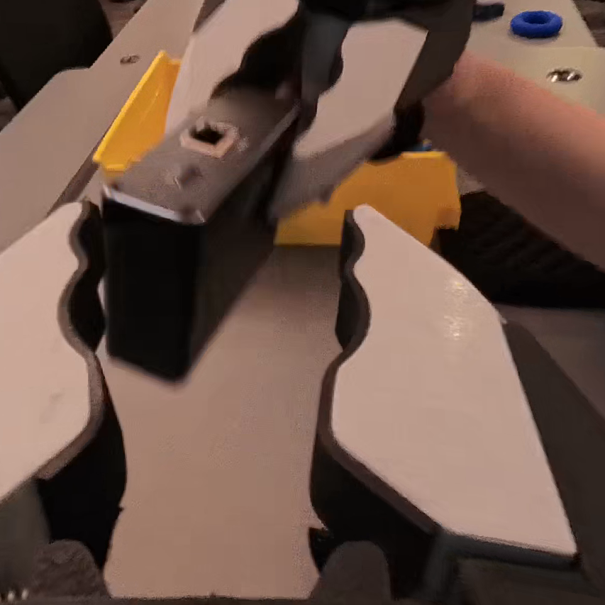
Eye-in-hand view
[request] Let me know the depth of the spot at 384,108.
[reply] approximately 19.1 centimeters
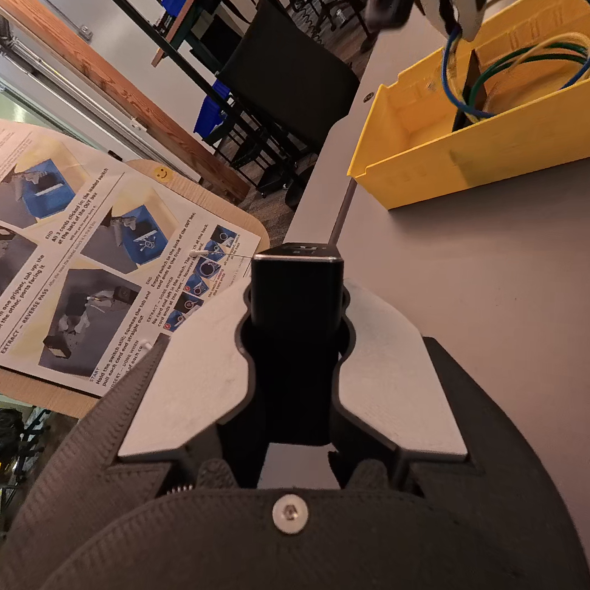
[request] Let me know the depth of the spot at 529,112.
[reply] approximately 30.9 centimeters
